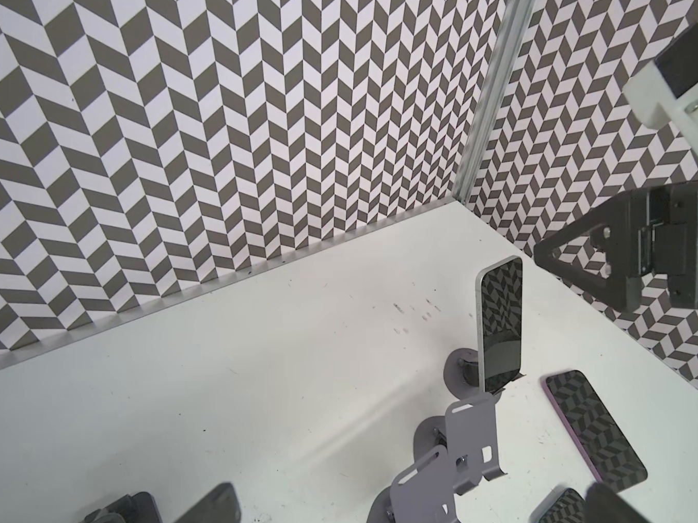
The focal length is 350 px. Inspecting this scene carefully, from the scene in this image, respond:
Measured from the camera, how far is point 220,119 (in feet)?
1.45

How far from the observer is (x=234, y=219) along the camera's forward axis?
52.5 centimetres

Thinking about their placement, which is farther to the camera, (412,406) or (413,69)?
(413,69)

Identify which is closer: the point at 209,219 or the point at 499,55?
the point at 209,219

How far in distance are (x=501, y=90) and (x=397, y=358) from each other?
517mm

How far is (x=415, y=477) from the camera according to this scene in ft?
0.83

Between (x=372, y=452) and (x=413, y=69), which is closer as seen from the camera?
(x=372, y=452)

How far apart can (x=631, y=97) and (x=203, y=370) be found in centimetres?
46.8

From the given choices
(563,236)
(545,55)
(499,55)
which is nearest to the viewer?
(563,236)

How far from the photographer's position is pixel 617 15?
48.4 cm

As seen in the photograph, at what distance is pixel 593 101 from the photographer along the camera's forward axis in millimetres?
534

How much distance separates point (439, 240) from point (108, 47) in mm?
496

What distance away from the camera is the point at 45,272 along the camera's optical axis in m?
0.43

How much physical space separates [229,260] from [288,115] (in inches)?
8.46

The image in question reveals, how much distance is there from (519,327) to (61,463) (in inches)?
18.96

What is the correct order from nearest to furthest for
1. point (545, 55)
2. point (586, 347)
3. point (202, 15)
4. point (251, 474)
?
point (251, 474)
point (202, 15)
point (586, 347)
point (545, 55)

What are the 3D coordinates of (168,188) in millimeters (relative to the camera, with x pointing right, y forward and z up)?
(-204, 454, 75)

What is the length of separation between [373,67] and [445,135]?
227mm

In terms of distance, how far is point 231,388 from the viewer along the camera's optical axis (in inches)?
16.36

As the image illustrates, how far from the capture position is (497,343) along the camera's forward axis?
371 millimetres

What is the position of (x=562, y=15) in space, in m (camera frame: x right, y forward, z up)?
(0.337, 0.542, 0.362)

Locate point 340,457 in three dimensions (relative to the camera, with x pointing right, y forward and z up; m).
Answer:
(-0.008, 0.363, -0.200)

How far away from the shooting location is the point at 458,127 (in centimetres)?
68.6
